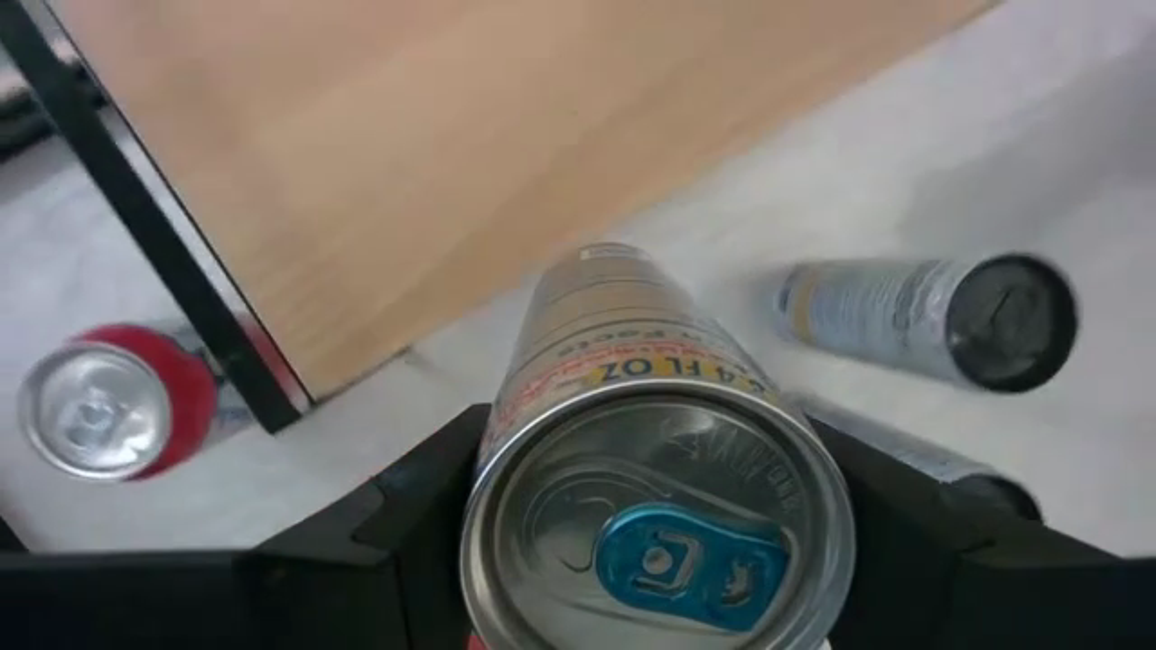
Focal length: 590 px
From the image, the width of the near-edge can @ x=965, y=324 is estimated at 5 cm.
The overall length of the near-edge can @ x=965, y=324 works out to 16 cm.
